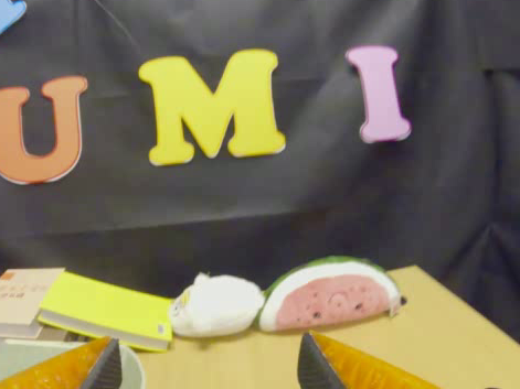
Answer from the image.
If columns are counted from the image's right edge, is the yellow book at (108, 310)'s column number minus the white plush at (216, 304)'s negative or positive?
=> positive
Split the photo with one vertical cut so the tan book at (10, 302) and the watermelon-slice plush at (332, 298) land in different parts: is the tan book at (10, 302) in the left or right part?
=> left
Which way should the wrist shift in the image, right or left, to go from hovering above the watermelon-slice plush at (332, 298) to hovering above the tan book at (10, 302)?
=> left
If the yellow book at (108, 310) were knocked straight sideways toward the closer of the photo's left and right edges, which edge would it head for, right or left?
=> left
